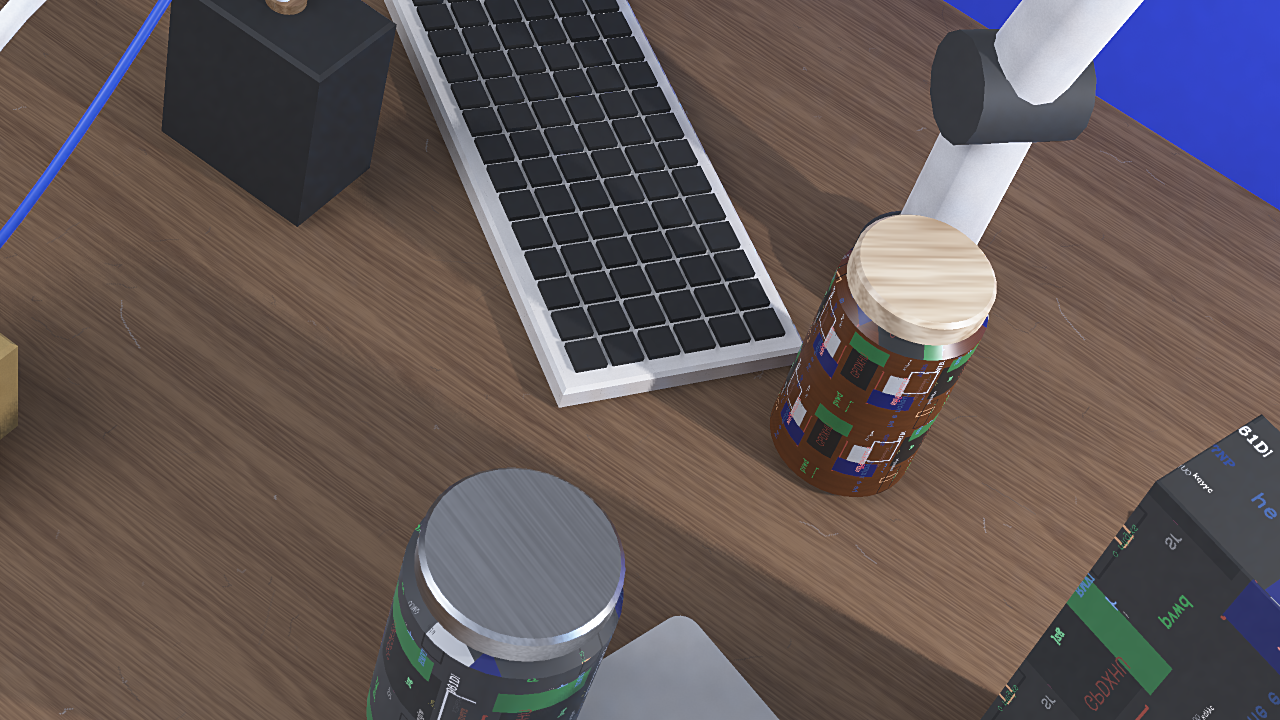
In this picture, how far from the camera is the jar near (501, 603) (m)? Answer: 0.760 m
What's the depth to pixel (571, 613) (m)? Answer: 0.765 m
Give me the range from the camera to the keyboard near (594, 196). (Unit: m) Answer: 1.054 m
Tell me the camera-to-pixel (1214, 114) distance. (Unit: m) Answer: 1.179 m
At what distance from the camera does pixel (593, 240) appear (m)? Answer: 1.040 m
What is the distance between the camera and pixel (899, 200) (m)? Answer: 1.126 m
